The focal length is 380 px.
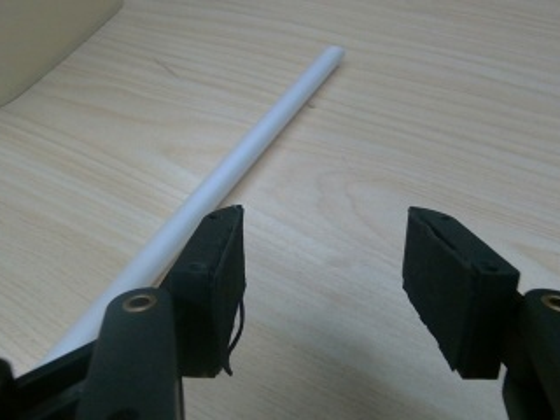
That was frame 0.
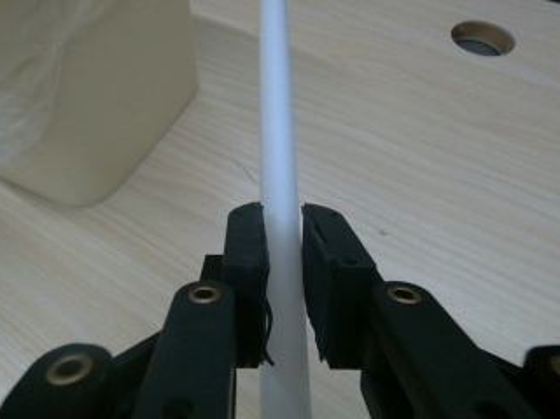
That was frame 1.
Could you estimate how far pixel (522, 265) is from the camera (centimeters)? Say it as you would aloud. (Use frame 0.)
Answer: fourteen centimetres
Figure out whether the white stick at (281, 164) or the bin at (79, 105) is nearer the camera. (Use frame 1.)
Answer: the white stick
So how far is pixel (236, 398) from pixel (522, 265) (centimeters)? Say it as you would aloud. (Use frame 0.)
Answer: eleven centimetres
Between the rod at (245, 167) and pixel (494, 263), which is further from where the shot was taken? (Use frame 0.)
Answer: the rod at (245, 167)
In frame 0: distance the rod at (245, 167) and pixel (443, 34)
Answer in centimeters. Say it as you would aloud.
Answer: sixteen centimetres
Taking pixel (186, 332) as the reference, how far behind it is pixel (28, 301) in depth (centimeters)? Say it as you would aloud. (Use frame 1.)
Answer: thirteen centimetres
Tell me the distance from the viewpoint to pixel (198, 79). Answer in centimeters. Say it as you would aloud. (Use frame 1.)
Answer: twenty-eight centimetres
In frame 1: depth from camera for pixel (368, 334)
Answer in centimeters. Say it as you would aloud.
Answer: eight centimetres
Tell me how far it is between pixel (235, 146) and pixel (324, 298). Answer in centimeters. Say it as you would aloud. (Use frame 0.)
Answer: nine centimetres
